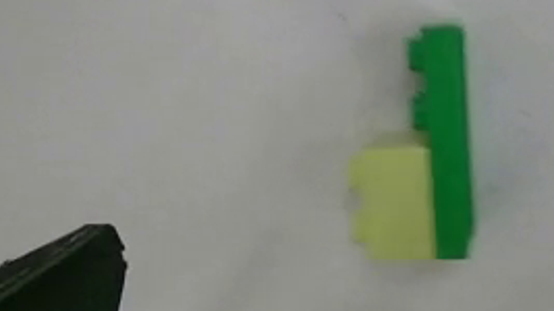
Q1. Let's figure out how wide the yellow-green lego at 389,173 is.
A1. about 0.8 in

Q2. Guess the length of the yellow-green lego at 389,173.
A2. about 1.3 in

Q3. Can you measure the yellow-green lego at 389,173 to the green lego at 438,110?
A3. about 0.8 in

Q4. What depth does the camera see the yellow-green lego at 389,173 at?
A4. about 8.7 in

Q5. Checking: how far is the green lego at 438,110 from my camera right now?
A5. about 8.6 in

